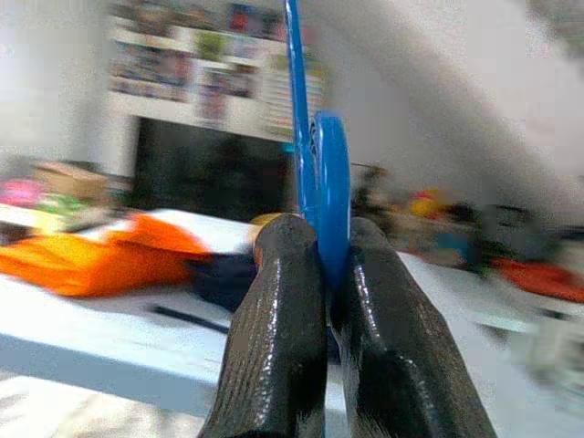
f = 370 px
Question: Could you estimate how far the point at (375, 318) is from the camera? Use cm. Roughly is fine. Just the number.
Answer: 6

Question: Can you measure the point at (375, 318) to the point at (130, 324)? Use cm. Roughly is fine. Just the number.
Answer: 41

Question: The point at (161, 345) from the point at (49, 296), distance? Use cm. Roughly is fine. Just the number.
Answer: 16

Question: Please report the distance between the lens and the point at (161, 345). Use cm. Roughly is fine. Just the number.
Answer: 38

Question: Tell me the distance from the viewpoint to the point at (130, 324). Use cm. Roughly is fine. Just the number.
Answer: 41

